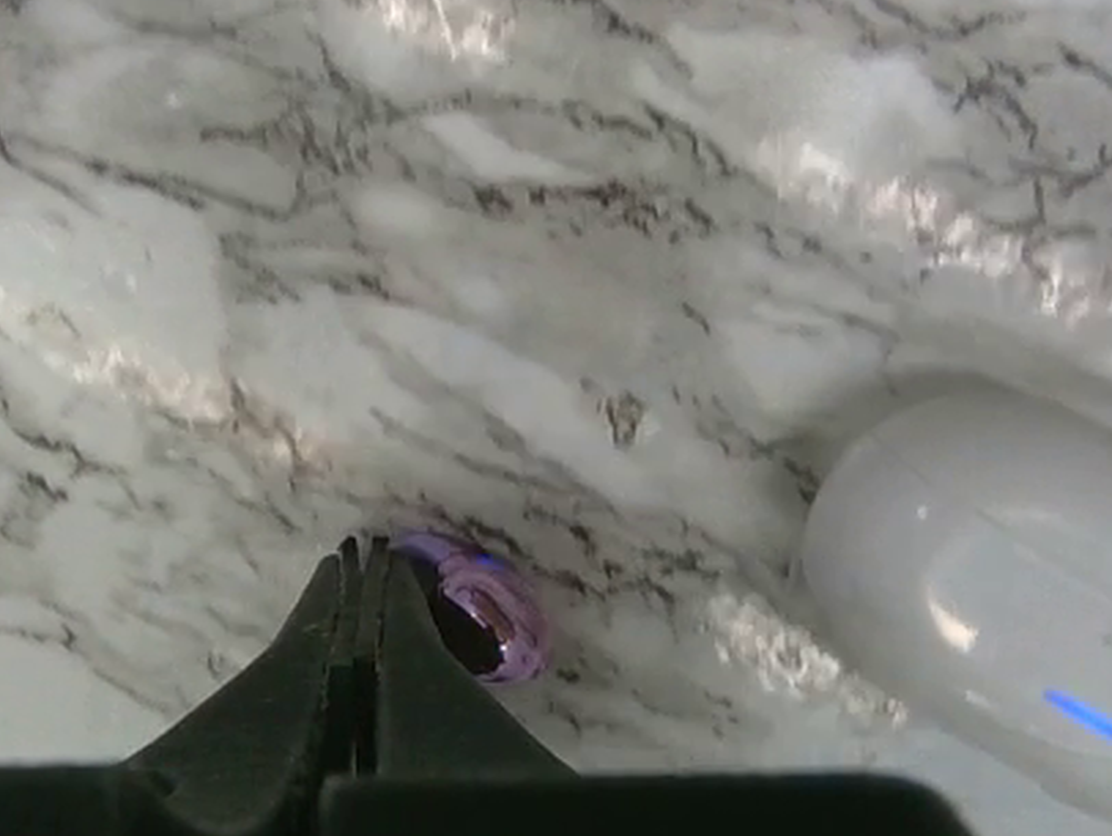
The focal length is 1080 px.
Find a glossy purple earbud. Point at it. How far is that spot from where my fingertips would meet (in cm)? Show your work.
Where the fingertips would meet: pixel (368, 587), depth ≈ 14.9 cm
Glossy purple earbud: pixel (488, 615), depth ≈ 14.2 cm
Forward = object depth - fingertip depth = 14.2 - 14.9 = -0.7 cm
Right of the fingertips ≈ 1.6 cm
Down from the fingertips ≈ 0.3 cm
Distance = √(forward² + right² + down²) = √((-0.7)² + 1.6² + 0.3²) = 1.8 cm
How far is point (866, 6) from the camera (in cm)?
12.6
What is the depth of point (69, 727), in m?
0.168
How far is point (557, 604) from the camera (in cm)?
15.0
